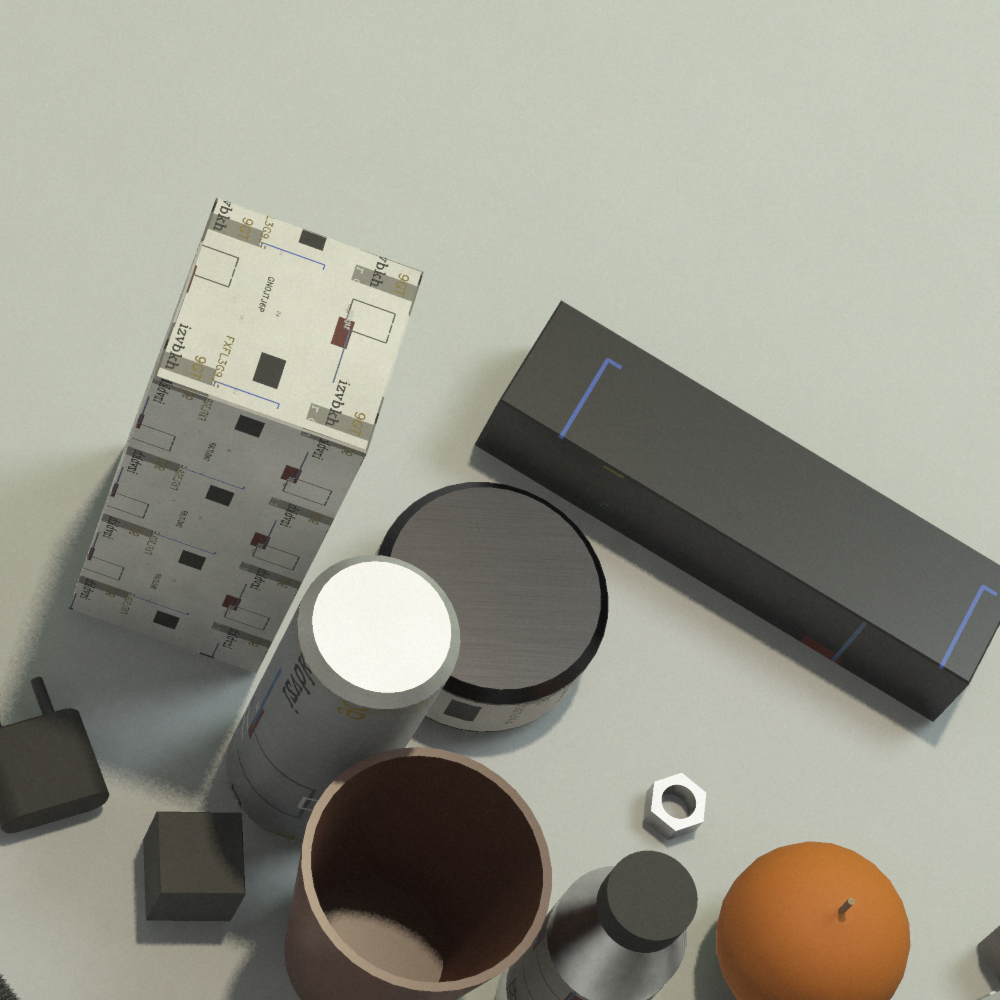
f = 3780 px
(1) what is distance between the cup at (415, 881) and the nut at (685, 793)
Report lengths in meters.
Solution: 0.11 meters.
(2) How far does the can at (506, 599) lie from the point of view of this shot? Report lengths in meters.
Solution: 1.32 meters.
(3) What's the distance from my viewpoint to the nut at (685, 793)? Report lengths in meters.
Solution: 1.34 meters.
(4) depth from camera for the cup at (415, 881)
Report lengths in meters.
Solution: 1.30 meters.
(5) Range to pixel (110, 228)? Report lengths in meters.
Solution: 1.39 meters.
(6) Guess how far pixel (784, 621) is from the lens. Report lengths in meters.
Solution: 1.38 meters.
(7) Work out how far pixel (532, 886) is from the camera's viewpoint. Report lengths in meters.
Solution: 1.23 meters.
